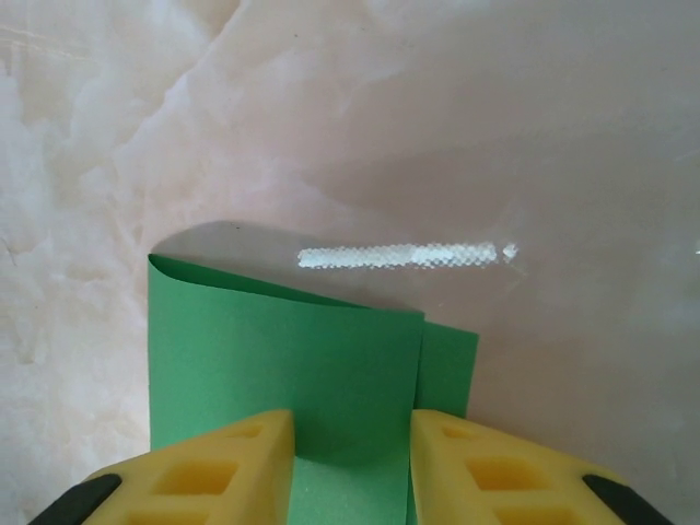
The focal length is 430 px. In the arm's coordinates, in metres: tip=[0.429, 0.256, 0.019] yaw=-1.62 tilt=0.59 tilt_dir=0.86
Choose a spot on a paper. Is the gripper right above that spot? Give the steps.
Paper: pixel (242, 347)
Going straight down, the gripper lands at: (366, 417)
Error right in the image: about -0.034 m
Error up in the image: about 0.013 m
Image right, in the arm's axes = (cos(yaw), sin(yaw)) = (cos(-1.62), sin(-1.62)) = (-0.049, -0.999)
Image up, in the arm's axes = (-sin(yaw), cos(yaw)) = (0.999, -0.049)
Move = error right * image right + error up * image up = -0.034 * (-0.049, -0.999) + 0.013 * (0.999, -0.049) = (0.015, 0.033) m
New position = tip + move = (0.429, 0.256) + (0.015, 0.033) = (0.444, 0.289) m
Length of the move = sqrt(0.015^2 + 0.033^2) = 0.036 m
Lined up (within 0.02 m)? 0.036 >= 0.02, so no
